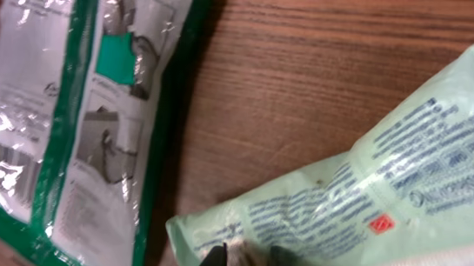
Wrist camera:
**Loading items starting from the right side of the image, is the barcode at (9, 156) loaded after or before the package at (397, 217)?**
after

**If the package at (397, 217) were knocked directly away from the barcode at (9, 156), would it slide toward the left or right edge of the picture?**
right

